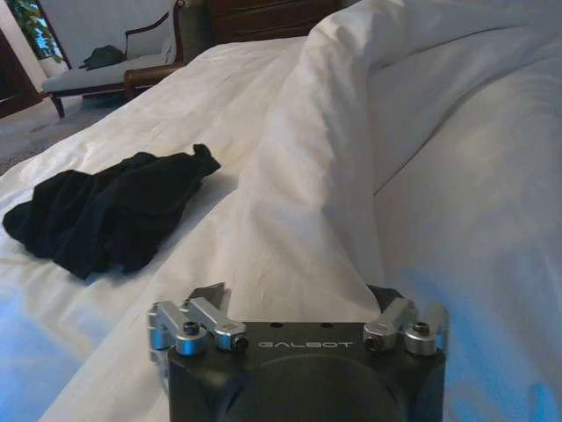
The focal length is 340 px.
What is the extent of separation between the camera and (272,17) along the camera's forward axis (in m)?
2.867

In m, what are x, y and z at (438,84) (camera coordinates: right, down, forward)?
(0.206, -0.165, 0.433)

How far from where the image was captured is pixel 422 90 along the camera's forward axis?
1.387 feet

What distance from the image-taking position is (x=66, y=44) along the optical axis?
155.90 inches

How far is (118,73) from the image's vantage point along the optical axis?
3283 mm

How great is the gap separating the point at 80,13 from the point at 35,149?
1.761m

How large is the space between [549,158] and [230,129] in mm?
589

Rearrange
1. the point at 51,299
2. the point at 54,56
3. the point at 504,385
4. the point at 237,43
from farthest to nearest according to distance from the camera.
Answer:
the point at 54,56, the point at 237,43, the point at 51,299, the point at 504,385

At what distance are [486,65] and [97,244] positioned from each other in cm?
56.8

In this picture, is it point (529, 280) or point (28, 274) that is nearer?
point (529, 280)

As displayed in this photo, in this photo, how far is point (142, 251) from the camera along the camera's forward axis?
447mm

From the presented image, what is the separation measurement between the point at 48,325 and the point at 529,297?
47.6 cm

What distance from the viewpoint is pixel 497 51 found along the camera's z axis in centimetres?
48.6

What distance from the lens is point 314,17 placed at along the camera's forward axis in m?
2.780

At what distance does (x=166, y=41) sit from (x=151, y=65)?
0.867 feet

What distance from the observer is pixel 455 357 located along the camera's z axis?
0.799 feet

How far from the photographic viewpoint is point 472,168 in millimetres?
342

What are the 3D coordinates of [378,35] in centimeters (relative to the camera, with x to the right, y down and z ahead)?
(11.8, -20.7, 39.4)

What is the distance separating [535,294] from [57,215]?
573 millimetres

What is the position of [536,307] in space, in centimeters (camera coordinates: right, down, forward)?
(19.2, 6.8, 25.1)

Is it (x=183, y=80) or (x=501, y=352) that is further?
(x=183, y=80)

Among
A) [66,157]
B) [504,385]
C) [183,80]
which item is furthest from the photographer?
[183,80]

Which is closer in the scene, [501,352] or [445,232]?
[501,352]
